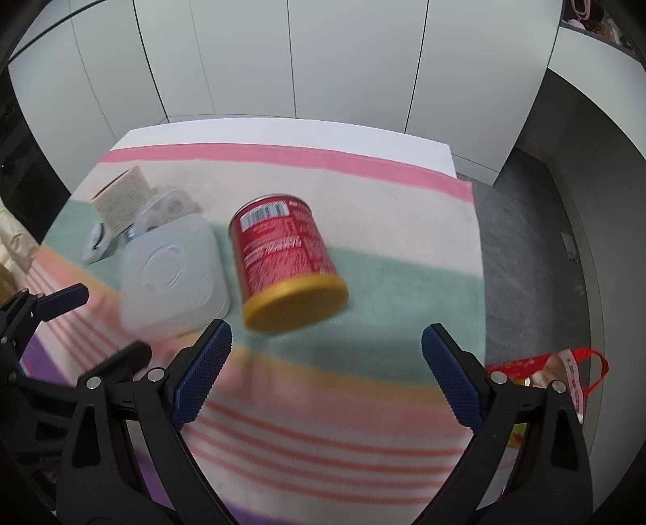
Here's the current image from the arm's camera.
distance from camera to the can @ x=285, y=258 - 11.3 cm
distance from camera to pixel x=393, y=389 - 12.8 cm
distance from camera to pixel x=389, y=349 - 14.1 cm
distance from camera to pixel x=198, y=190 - 21.4 cm
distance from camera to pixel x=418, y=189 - 21.1 cm
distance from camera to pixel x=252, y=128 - 27.0 cm
